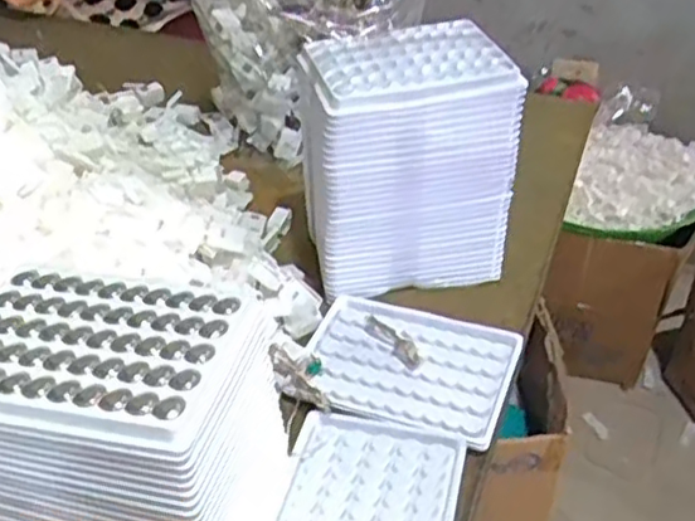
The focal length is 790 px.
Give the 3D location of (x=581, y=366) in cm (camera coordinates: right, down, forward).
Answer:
(41.0, 18.7, 137.8)

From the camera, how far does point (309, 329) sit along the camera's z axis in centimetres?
52.9

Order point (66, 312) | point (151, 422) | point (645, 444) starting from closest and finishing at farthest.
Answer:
point (151, 422), point (66, 312), point (645, 444)

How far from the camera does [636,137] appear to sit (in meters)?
1.420

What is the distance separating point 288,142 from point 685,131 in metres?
0.894

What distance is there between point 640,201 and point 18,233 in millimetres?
1073

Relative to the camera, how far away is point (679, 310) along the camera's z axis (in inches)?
53.18

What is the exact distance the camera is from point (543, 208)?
0.646 metres

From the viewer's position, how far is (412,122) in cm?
49.3

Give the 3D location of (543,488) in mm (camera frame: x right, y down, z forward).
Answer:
(252, 295, 1012)

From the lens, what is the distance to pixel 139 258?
0.502 m

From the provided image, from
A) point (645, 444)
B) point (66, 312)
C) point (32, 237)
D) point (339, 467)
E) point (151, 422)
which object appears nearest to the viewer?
point (151, 422)

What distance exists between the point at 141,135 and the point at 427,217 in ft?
1.052

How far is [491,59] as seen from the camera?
19.65 inches

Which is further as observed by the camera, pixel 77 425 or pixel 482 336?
pixel 482 336

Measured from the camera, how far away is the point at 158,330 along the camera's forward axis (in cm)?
35.9

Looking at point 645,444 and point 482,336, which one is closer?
point 482,336

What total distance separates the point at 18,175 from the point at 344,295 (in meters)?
0.233

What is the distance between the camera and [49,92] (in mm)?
727

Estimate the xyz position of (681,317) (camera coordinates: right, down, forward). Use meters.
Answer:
(0.589, 0.101, 1.378)

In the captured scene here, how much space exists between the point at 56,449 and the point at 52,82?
0.488 m

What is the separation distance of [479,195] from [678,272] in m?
0.875

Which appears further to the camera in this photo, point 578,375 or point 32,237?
point 578,375
